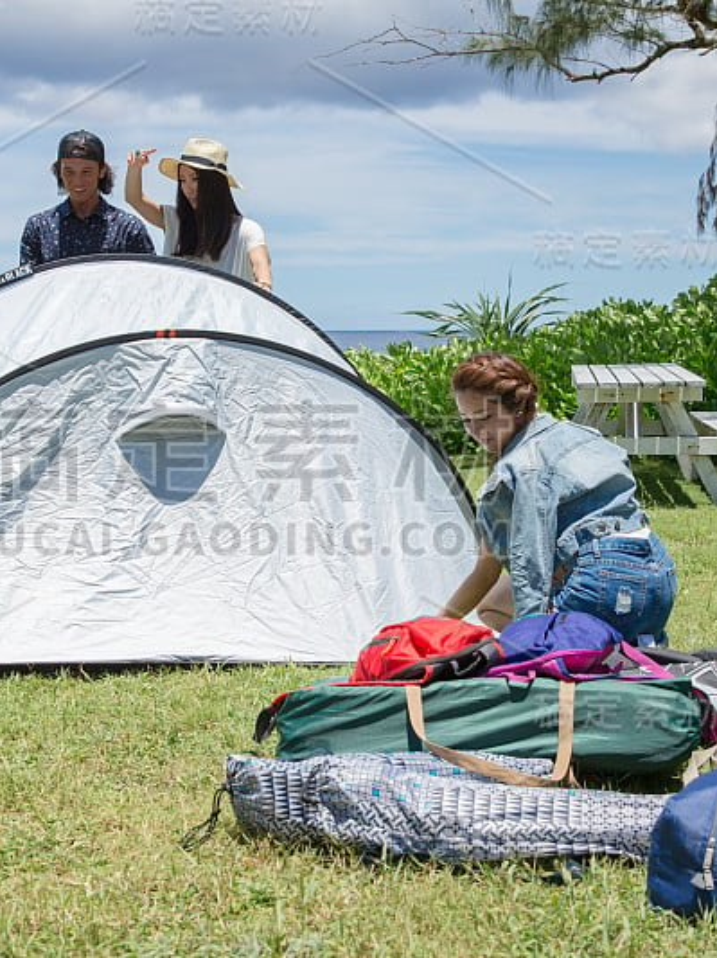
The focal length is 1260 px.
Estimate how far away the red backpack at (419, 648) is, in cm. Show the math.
Opposite edges: (349, 680), (484, 627)
Actual span: about 37.9 cm
Span in the image = sqrt((484 - 349)^2 + (680 - 627)^2) = 145 px
Distance from the camera = focal length * actual span / span in the image = 1260 * 37.9 / 145 = 329.3 cm
